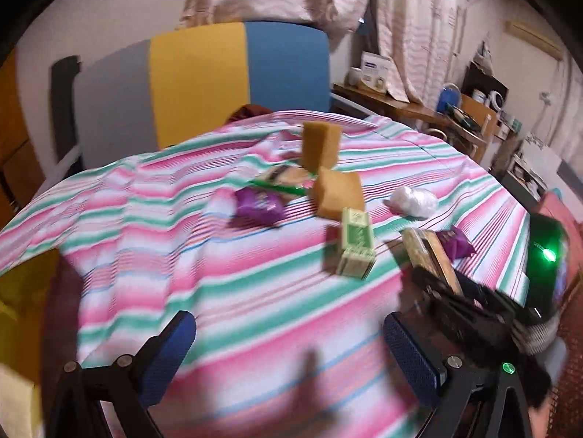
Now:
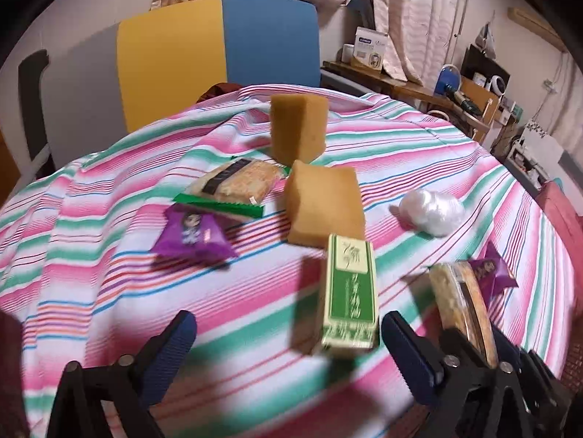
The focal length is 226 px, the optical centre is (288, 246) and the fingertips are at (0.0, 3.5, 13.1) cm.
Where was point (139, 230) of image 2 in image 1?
[219, 202]
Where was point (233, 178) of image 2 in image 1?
[284, 174]
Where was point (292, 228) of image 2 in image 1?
[320, 207]
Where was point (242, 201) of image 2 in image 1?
[293, 186]
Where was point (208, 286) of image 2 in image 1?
[269, 237]
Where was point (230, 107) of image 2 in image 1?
[266, 127]
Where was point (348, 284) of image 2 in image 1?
[356, 230]
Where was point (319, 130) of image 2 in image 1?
[335, 148]
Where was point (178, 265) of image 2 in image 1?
[248, 225]
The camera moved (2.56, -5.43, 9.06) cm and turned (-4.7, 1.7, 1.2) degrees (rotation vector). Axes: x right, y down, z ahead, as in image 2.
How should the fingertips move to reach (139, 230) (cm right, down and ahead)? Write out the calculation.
Same point in image 1: (219, 202)
Lens distortion: too large to triangulate
Estimated depth ≈ 14.5 cm
Right of the camera ≈ -11.4 cm
Down from the camera ≈ -1.2 cm
From the fingertips = (right, down, depth) − fingertips = (-11.4, -1.2, 14.5) − (0.0, 3.5, 13.1) = (-11.4, -4.7, 1.4) cm
Would closing now pinch that exact spot? no
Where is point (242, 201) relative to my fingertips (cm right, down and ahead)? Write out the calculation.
Same point in image 1: (293, 186)
Lens distortion: small
Corrected for the turn = (293, 186) rotated by (4.7, -1.7, -1.2) degrees = (285, 166)
Parallax in x = 285 − 242 = 43 px
Pixels from centre = 285 − 288 = -3 px
Depth = (focal length × move right − pixels from centre × move ahead) / parallax = (226 × 2.56 − (-3) × 9.06) / 43 = (578.56 − (-27.18)) / 43 = 605.74 / 43 = 14.1 cm
Right of the camera ≈ -3.0 cm
Down from the camera ≈ -2.9 cm
From the fingertips = (right, down, depth) − fingertips = (-3.0, -2.9, 14.1) − (0.0, 3.5, 13.1) = (-3.0, -6.4, 1.0) cm
Would closing now pinch that exact spot? no
